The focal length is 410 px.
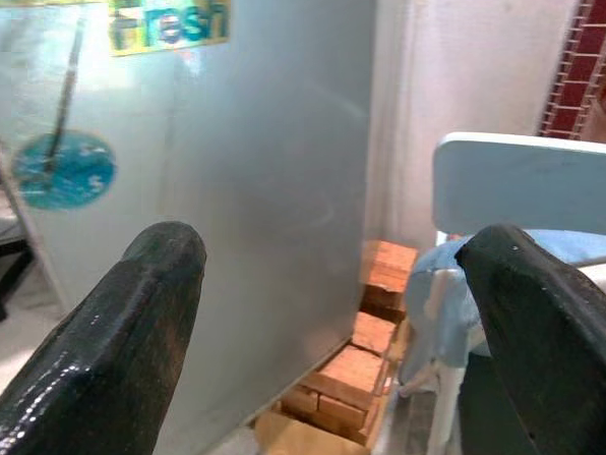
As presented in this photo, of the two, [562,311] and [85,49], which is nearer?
[562,311]

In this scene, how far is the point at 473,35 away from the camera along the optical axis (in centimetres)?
85.7

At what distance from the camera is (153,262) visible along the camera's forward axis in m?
0.075

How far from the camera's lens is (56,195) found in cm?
33.5

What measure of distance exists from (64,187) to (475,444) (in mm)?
489

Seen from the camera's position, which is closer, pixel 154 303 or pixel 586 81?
pixel 154 303

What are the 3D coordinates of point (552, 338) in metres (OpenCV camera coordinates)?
(0.042, 0.019, 0.070)

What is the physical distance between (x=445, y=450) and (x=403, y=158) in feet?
2.374

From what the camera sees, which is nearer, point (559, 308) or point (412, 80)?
point (559, 308)

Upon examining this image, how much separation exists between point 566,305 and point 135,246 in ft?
0.252

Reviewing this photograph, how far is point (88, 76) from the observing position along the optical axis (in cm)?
31.9

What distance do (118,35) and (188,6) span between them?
68 mm

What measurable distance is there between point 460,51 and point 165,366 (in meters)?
0.971

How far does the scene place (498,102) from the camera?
0.899 meters

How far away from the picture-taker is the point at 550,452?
0.072 meters

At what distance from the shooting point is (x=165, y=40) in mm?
352

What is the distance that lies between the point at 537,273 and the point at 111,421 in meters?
0.074

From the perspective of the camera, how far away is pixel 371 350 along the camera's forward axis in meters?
0.842

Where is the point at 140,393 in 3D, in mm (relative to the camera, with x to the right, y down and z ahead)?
(-26, 26, 66)

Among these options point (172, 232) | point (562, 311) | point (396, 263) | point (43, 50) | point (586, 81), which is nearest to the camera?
point (562, 311)

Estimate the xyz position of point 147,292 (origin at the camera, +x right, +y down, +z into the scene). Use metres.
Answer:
(-0.026, 0.011, 0.069)

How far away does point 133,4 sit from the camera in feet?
1.052

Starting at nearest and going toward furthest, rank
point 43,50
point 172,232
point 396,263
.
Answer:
1. point 172,232
2. point 43,50
3. point 396,263
